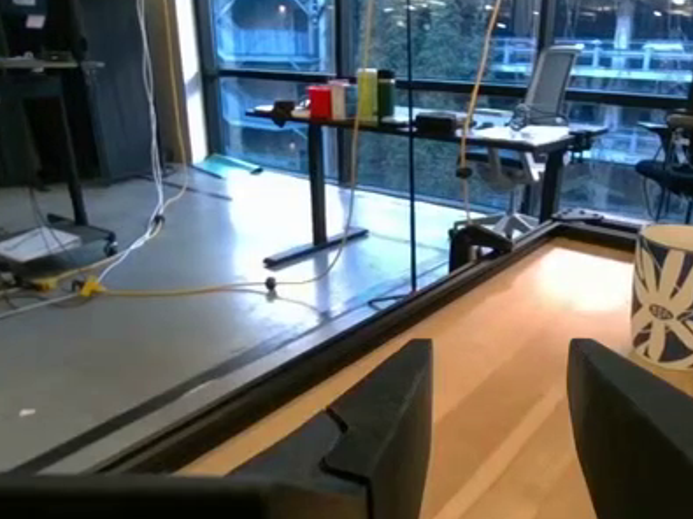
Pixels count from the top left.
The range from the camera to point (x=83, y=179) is 433cm.
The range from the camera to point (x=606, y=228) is 76cm.
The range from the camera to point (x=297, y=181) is 467cm.
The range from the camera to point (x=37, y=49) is 361cm.
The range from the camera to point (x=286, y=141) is 446cm.
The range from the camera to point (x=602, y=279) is 64cm.
